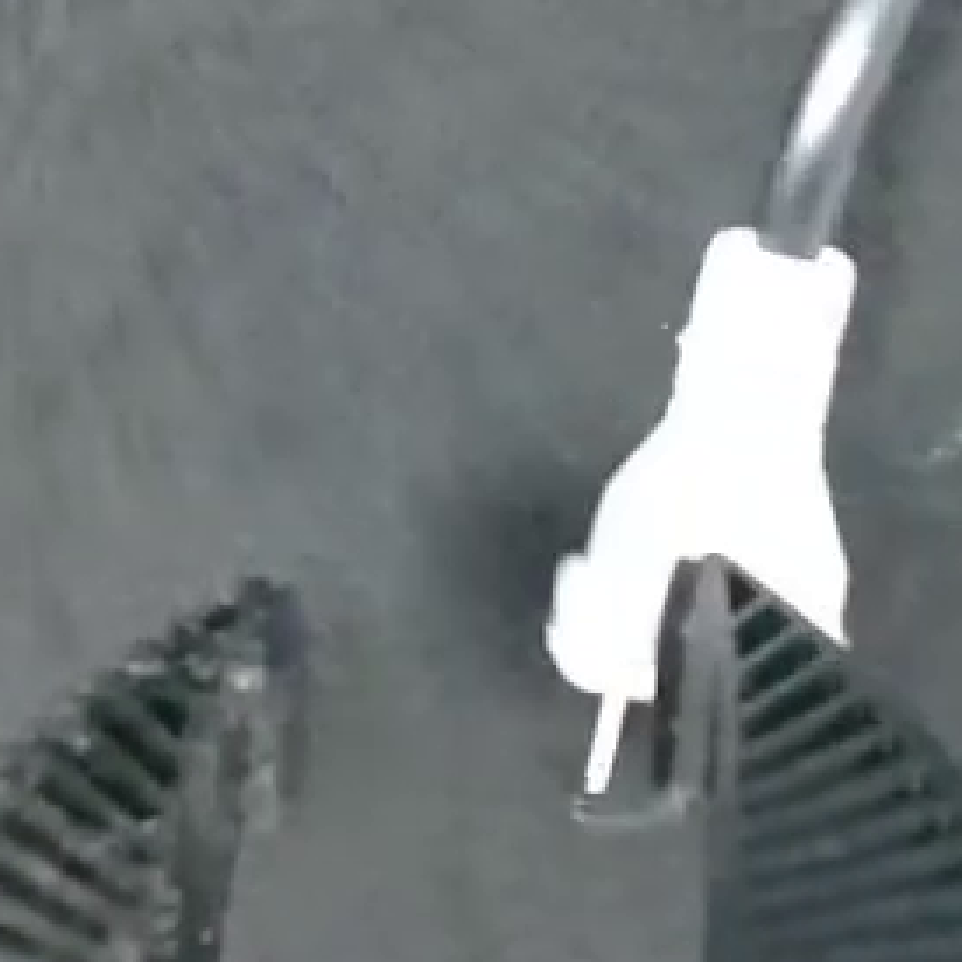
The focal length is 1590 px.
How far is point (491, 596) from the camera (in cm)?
13.9
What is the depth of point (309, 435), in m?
0.132
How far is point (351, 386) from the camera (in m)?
0.130
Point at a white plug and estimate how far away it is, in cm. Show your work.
Location: (729, 477)
Opposite edges: (599, 509), (833, 514)
Span in the image = sqrt((833 - 599)**2 + (514 - 509)**2) = 234 px
True span ~ 1.9 cm
Distance = focal length * true span / span in the image = 1590 * 1.9 / 234 = 12.9 cm
